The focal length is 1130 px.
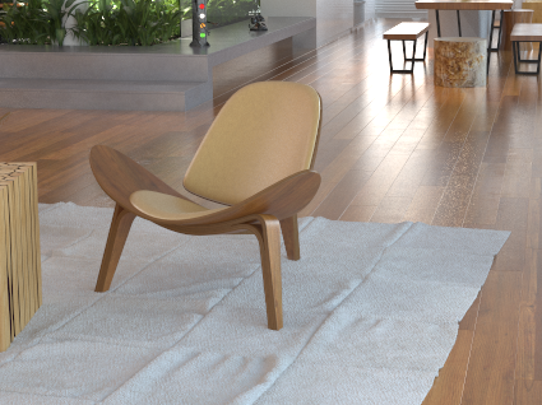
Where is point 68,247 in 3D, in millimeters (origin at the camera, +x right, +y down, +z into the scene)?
(-840, 183, 4815)

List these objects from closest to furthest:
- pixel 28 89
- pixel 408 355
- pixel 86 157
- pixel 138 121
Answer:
1. pixel 408 355
2. pixel 86 157
3. pixel 138 121
4. pixel 28 89

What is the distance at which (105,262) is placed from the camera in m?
4.21

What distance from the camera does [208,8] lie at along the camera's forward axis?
11292 mm

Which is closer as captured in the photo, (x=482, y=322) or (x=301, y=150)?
(x=482, y=322)

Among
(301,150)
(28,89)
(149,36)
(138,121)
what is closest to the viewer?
(301,150)

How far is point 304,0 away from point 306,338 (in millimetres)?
9804

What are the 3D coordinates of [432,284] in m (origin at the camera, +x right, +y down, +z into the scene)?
(0.60, 0.30, 4.22)

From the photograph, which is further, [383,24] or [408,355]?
[383,24]

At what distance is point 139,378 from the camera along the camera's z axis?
3.38 metres

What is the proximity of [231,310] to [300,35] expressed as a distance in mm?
9496

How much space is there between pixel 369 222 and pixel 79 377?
2049 millimetres

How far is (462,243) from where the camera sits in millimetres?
4784

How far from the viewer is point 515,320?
386cm

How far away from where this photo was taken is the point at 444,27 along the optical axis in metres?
13.0

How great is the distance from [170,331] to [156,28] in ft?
20.5

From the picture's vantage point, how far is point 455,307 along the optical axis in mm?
3986

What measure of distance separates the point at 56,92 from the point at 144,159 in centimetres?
229

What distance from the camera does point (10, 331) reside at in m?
3.75

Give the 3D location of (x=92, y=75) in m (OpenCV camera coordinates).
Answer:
(-1.45, -1.04, 9.29)

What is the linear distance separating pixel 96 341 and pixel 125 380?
0.35 meters

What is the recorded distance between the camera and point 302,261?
4590 mm

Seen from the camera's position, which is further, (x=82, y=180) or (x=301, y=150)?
(x=82, y=180)
